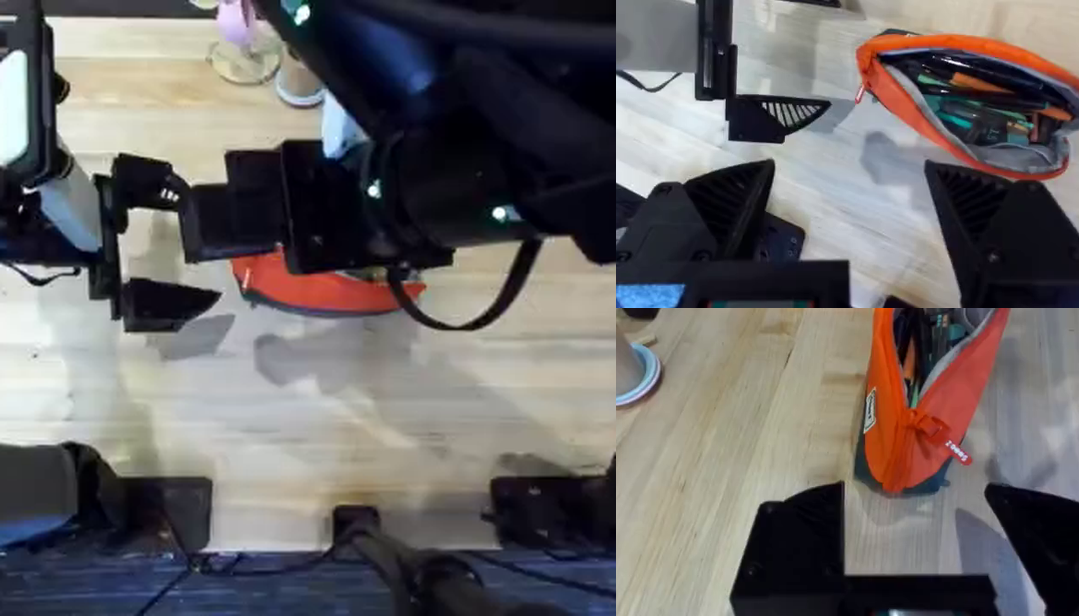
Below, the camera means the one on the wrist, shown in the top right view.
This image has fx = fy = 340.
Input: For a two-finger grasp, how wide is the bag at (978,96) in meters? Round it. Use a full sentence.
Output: The span of the bag at (978,96) from edge to edge is 0.10m.
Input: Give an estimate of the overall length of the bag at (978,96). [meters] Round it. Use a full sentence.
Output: The longest visible dimension of the bag at (978,96) is 0.21m.
